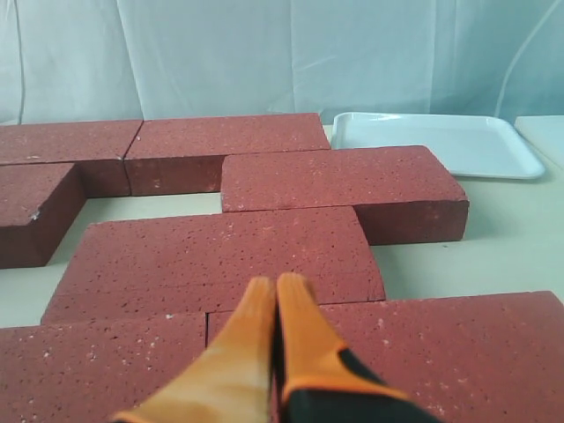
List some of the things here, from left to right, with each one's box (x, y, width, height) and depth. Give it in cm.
- red brick: [0, 164, 85, 105]; 41.8 cm
- red brick: [0, 120, 142, 77]; 52.1 cm
- red brick: [0, 314, 205, 108]; 25.6 cm
- red brick: [42, 207, 342, 116]; 33.3 cm
- red brick: [125, 114, 205, 82]; 50.2 cm
- red brick: [221, 146, 248, 99]; 41.4 cm
- red brick: [322, 293, 242, 130]; 25.9 cm
- white tray: [330, 113, 215, 66]; 61.9 cm

